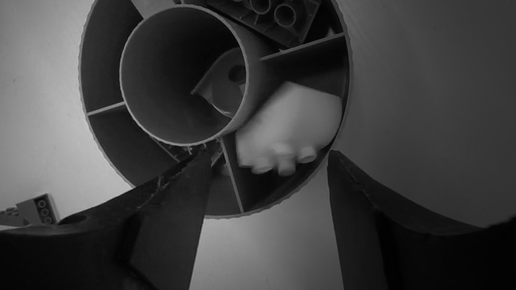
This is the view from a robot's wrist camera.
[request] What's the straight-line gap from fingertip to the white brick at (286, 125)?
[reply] roughly 2.4 centimeters
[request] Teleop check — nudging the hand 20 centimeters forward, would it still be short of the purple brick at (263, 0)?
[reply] no
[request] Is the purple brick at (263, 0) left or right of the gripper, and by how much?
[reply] left 0.5 centimeters
